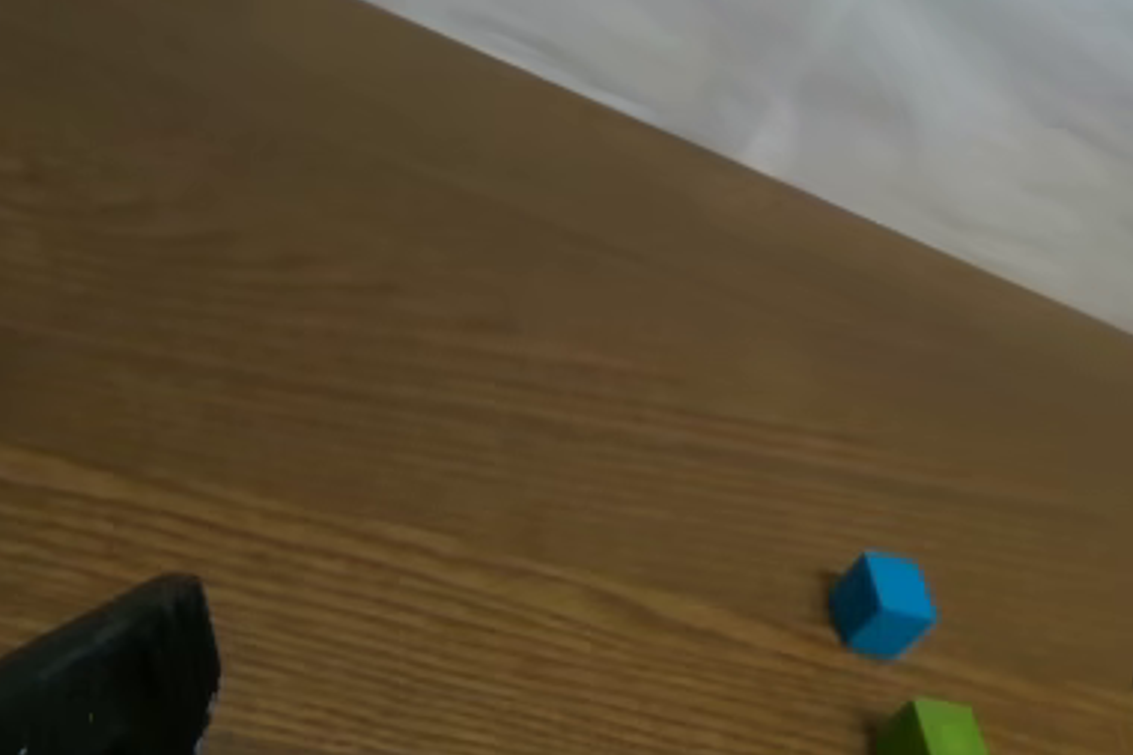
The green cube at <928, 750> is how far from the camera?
12.3 inches.
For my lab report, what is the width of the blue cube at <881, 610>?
1.6 inches.
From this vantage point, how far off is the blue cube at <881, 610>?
14.0 inches.
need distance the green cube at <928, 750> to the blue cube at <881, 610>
2.1 inches.
